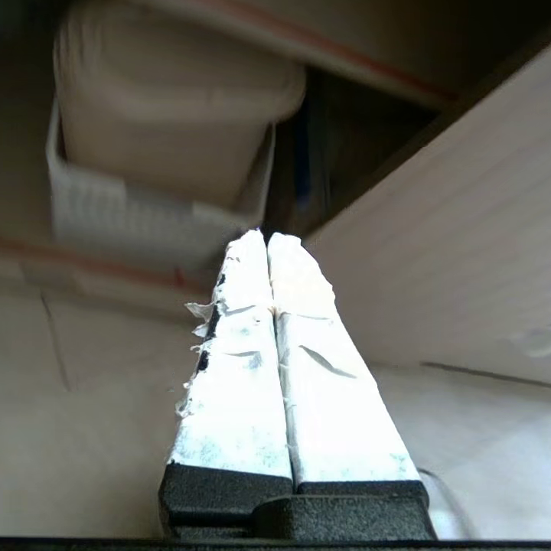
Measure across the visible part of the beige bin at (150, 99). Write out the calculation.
Physical size ≈ 22.3 cm
Opposite edges: (54, 66), (263, 138)
Size in the image = √((263 − 54)² + (138 − 66)²) = 221 px
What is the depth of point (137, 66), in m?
0.450
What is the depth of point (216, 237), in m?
0.635
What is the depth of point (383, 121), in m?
0.730
